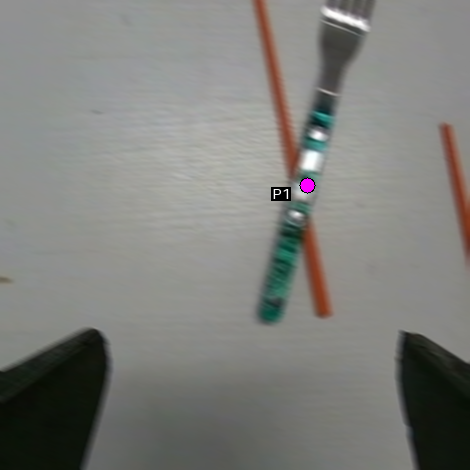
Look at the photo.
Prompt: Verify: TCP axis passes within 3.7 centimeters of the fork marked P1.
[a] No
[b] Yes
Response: a

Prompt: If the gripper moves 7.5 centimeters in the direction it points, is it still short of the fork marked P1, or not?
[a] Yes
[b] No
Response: a

